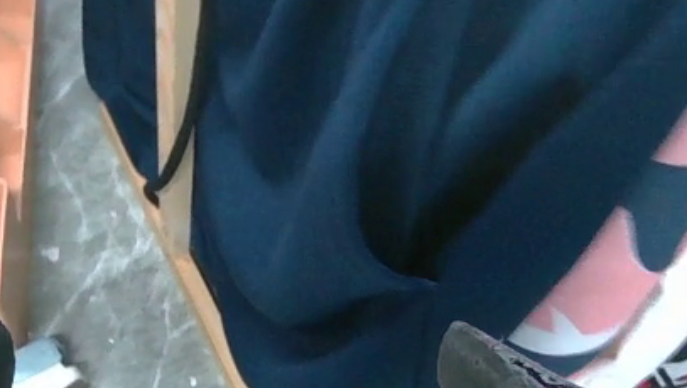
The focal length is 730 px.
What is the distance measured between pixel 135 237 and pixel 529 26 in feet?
1.324

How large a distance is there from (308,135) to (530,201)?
13.1cm

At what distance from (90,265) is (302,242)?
12.39 inches

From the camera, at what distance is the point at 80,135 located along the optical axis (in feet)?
1.800

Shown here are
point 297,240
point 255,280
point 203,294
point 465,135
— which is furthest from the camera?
point 203,294

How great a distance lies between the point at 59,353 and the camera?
418mm

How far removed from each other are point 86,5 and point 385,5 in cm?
43.7

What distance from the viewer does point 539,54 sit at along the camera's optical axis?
0.150 meters

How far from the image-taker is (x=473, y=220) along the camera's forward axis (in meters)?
0.179

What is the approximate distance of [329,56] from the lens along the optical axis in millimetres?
244

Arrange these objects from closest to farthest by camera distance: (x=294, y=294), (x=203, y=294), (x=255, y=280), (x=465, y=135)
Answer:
(x=465, y=135), (x=294, y=294), (x=255, y=280), (x=203, y=294)

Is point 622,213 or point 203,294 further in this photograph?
point 203,294

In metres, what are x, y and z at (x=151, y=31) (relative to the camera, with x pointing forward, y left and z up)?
(0.470, 0.126, 0.106)

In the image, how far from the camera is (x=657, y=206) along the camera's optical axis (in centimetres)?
18.3

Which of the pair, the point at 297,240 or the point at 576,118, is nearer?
the point at 576,118

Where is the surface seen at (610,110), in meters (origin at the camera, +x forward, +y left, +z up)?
(0.145, -0.049, 0.015)

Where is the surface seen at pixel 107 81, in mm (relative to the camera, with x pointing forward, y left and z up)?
(557, 185, 88)

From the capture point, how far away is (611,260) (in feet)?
0.646

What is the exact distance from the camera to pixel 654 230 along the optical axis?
0.617 ft

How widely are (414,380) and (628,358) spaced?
0.090 metres

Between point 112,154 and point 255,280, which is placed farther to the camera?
point 112,154

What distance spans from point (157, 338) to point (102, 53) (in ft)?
0.766

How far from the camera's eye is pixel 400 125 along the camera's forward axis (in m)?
0.177
